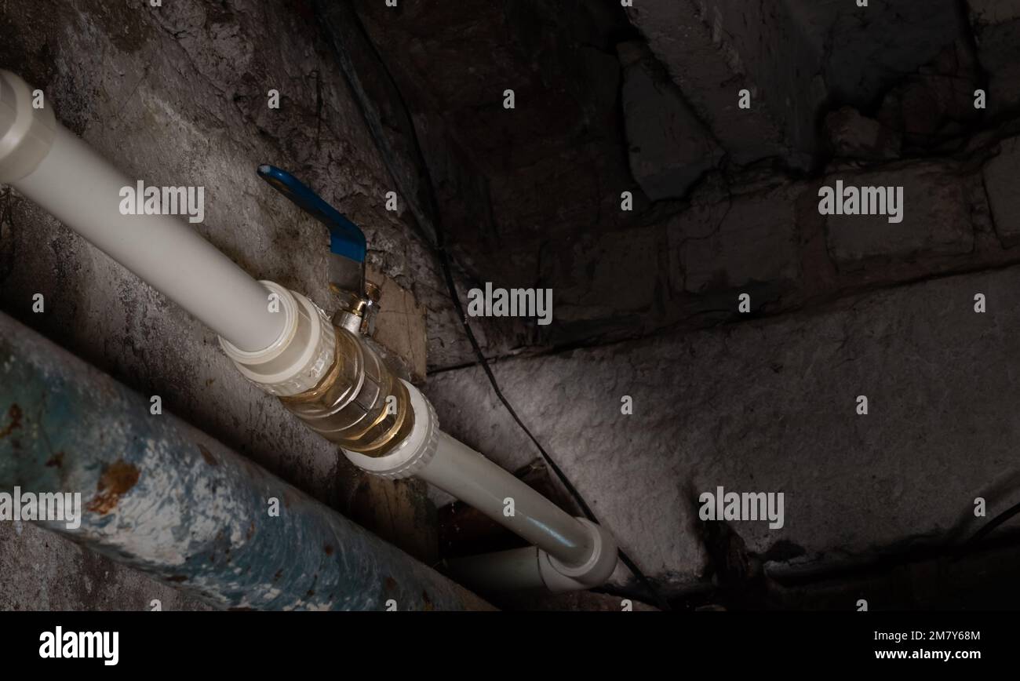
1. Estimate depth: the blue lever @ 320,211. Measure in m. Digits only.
0.868
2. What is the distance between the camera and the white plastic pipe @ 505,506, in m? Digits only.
0.895
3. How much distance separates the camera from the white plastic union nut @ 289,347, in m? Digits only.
0.721
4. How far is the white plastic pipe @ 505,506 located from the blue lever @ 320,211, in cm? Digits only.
21.6
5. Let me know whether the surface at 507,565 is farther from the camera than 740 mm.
Yes.
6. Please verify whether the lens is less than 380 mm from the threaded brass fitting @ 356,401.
No.
